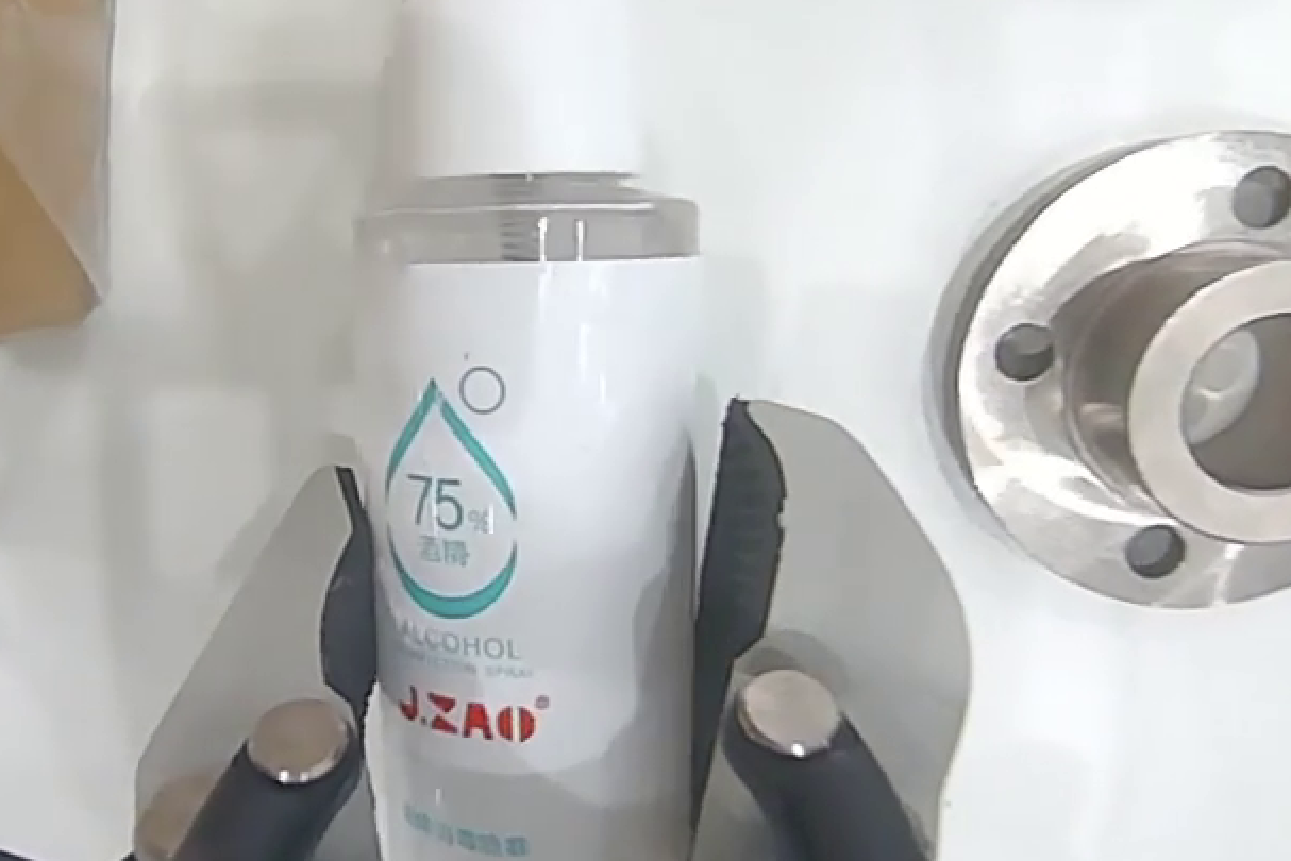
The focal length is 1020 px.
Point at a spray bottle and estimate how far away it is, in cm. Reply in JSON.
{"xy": [526, 288], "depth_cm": 9.9}
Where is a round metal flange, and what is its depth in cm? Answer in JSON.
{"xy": [1226, 396], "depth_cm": 11.5}
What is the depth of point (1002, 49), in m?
0.118
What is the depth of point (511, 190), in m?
0.101
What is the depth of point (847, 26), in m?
0.121
